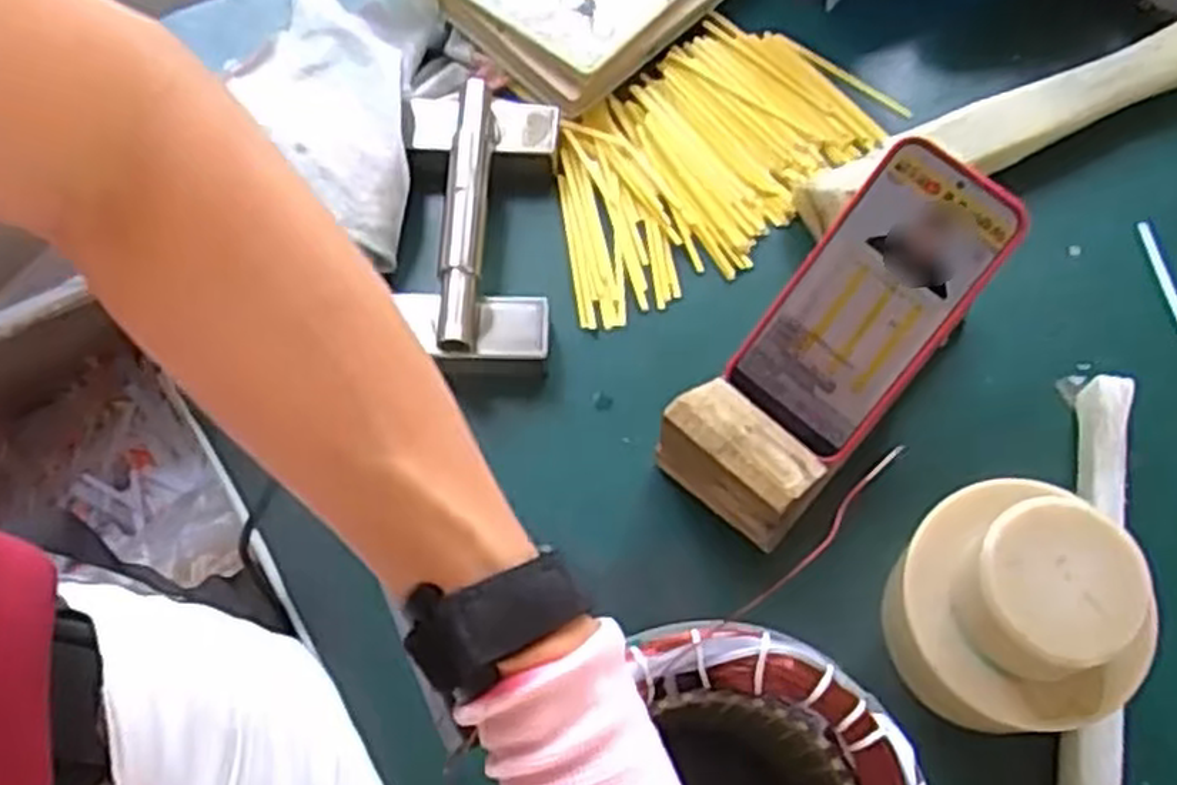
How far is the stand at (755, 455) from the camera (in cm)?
52.3
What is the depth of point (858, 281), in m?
0.517
